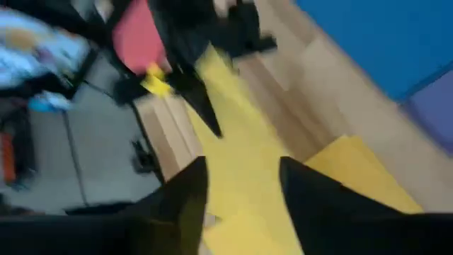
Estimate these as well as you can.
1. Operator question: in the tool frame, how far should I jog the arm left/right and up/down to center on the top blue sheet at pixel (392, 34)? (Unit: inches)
right 8.0 in, up 2.6 in
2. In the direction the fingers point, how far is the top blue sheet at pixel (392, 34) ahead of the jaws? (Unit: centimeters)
~22.3 cm
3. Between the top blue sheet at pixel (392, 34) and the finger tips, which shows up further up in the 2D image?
the top blue sheet at pixel (392, 34)
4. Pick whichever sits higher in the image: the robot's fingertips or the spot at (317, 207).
the robot's fingertips
